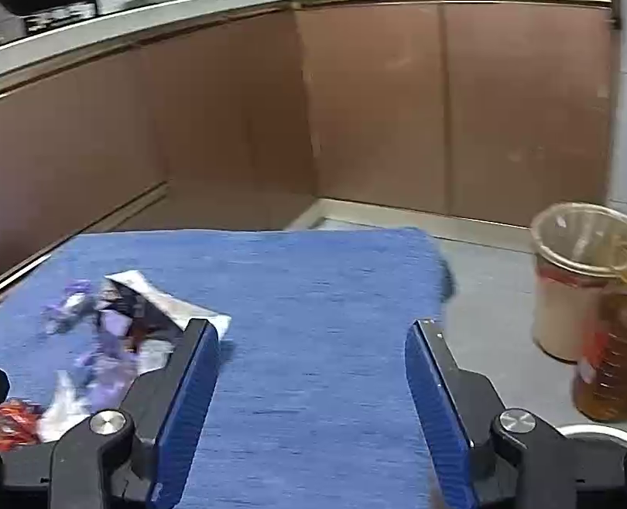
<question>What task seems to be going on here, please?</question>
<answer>It looks like the gripper may be clearing crumpled wrappers and other litter from a covered surface.</answer>
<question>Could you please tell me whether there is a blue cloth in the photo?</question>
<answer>Yes, there is.</answer>
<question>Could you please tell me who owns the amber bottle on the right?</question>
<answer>I'm sorry, but I can't tell from the photo who owns it.</answer>
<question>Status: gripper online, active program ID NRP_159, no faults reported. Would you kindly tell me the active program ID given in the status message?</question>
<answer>The active program ID is NRP_159.</answer>
<question>What's the depth of the amber oil bottle near (622, 358) in this frame? No need to be exact. Don't use digits.</question>
<answer>seventy-one centimetres</answer>
